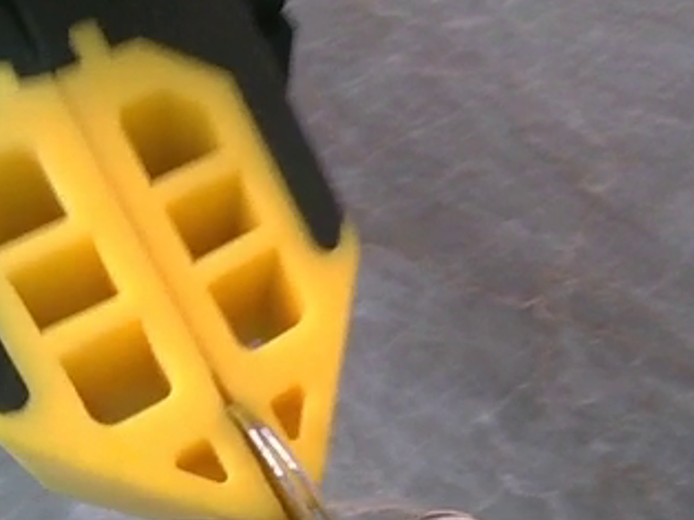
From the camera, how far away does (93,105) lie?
0.353ft

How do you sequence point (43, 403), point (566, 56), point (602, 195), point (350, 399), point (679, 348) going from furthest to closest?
point (566, 56) → point (602, 195) → point (350, 399) → point (679, 348) → point (43, 403)

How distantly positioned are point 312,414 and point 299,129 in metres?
0.037

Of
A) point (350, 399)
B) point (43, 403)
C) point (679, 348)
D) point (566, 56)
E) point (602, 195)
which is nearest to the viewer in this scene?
point (43, 403)

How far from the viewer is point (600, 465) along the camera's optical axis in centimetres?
26.6

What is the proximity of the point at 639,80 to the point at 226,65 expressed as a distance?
0.330m

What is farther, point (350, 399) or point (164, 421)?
point (350, 399)

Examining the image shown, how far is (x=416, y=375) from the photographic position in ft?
1.017

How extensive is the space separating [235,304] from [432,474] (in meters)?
0.181

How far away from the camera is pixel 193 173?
0.110 meters

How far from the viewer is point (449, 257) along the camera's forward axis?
13.70 inches

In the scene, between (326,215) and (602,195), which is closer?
(326,215)

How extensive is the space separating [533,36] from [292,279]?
37.0 centimetres

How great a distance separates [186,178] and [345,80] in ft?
1.183

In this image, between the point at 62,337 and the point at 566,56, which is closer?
the point at 62,337

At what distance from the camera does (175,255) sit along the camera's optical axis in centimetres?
10.8

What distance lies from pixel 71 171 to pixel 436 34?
1.285ft

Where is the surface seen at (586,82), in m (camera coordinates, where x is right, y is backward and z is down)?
(0.114, -0.409, -0.084)

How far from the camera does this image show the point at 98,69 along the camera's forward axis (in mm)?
108

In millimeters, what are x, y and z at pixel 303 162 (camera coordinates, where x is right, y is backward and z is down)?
(-6, -115, -13)

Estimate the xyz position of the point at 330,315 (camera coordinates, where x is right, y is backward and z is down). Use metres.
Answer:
(-0.002, -0.113, 0.007)

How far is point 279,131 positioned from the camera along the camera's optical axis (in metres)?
0.115

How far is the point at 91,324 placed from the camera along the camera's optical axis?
0.103m
